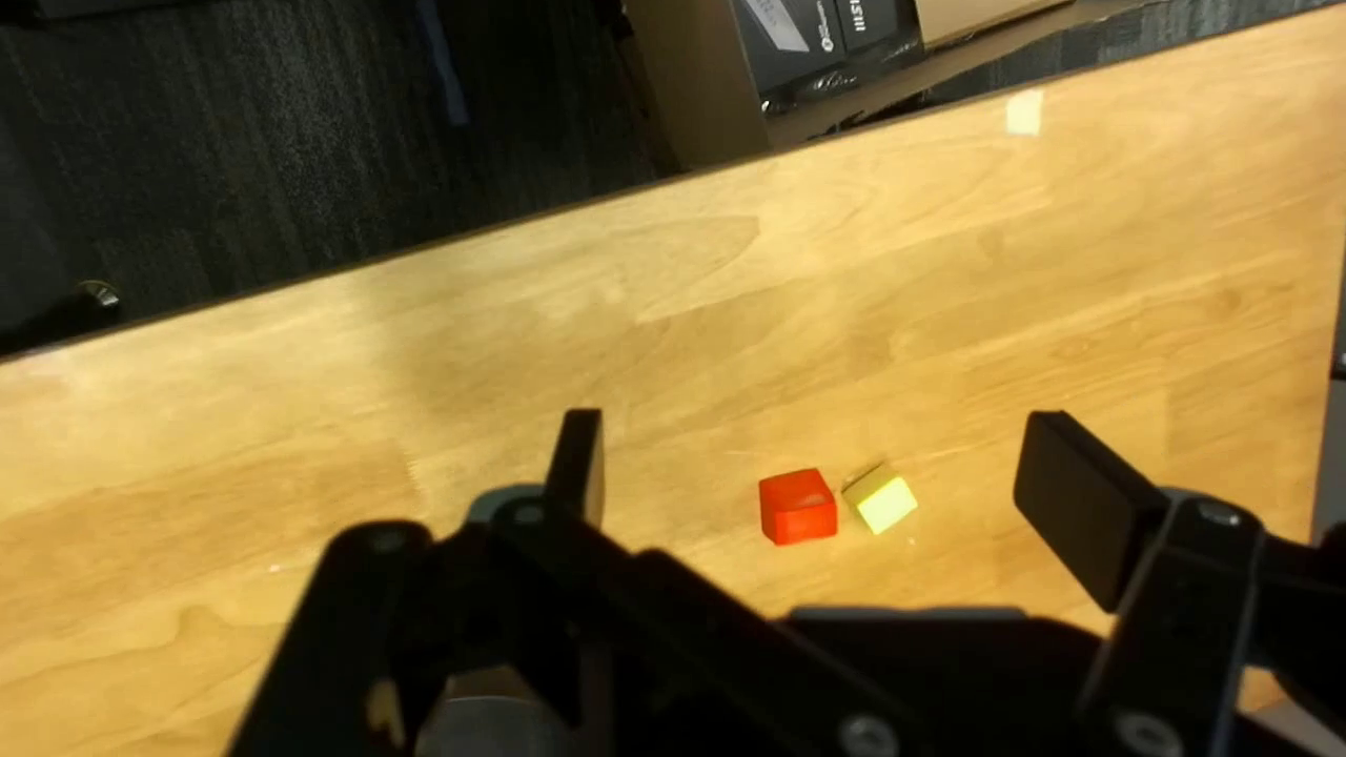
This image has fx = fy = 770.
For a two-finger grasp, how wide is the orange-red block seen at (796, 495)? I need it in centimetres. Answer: 5
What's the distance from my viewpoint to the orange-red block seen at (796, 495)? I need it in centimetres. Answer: 48
